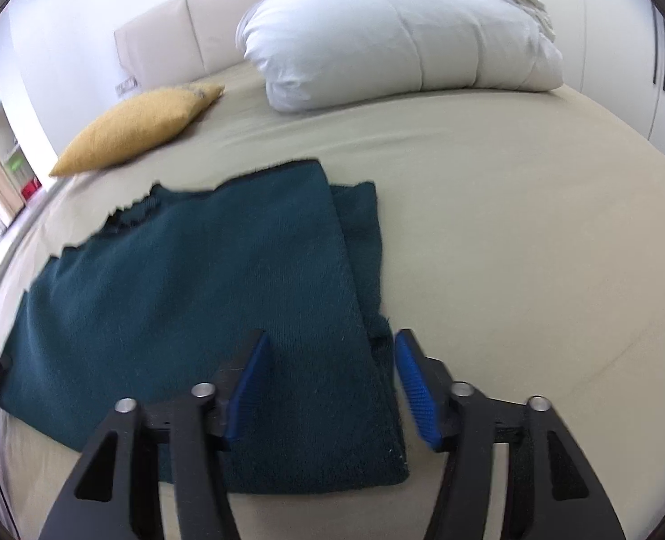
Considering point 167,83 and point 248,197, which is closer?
point 248,197

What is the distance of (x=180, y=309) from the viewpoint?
6.29 inches

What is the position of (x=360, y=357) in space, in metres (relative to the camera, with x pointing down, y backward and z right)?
(0.040, -0.123, 0.013)

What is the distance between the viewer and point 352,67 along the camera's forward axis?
0.943ft

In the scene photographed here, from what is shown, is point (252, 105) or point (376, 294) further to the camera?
point (252, 105)

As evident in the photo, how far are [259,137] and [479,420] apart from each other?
0.366m

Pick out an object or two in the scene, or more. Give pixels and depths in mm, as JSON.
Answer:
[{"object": "cushion", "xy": [137, 125], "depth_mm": 381}, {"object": "garment", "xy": [196, 300], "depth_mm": 162}]

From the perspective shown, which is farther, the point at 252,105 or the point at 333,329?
the point at 252,105

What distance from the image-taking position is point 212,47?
3.350ft

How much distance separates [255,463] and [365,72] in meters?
0.407

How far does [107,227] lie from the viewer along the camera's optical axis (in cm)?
25.1

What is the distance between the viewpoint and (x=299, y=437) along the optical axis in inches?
4.08

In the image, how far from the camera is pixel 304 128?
31.5cm

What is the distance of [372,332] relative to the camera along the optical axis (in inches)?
5.31

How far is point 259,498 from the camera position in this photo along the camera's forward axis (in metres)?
0.095

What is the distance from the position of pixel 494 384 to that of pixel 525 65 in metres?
0.495

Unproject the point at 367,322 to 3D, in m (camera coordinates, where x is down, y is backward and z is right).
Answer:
(0.027, -0.138, 0.018)

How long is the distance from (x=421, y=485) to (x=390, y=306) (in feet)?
0.311
